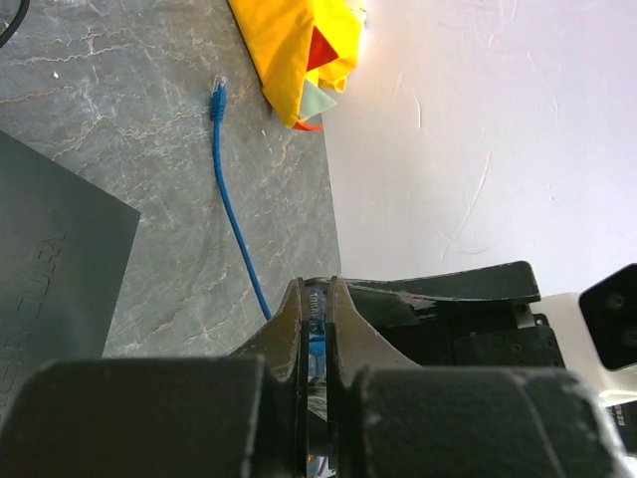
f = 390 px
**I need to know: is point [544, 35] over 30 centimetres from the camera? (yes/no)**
yes

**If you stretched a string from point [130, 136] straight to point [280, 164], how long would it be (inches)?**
approx. 9.8 inches

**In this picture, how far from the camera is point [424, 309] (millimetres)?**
approx. 199 millimetres

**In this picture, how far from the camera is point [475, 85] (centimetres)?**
approx. 64.2 centimetres

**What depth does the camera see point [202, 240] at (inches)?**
approx. 14.2 inches

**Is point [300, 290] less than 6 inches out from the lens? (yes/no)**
yes

